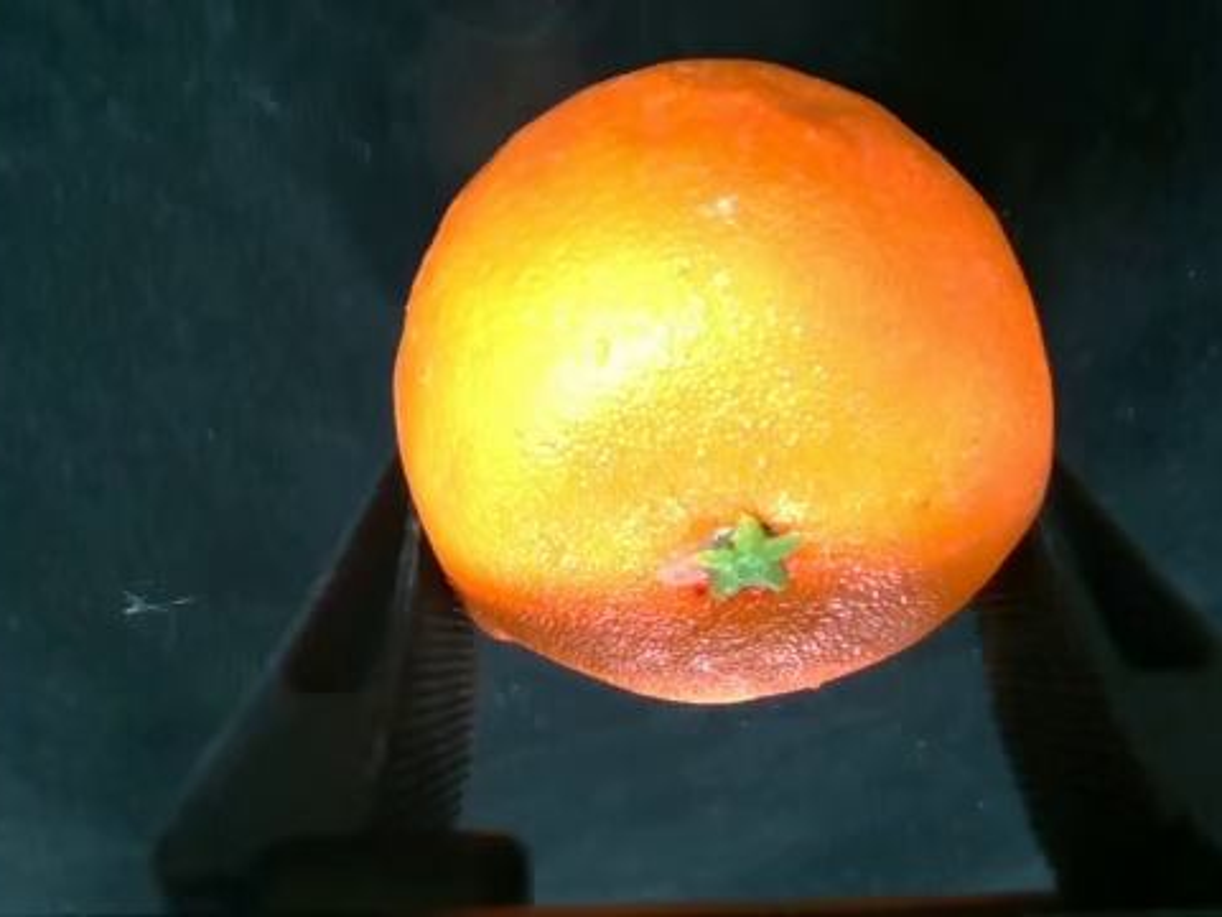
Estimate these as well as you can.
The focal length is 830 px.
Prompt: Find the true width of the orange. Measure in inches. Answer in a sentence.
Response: Side to side, the width of the orange is about 2.6 inches.

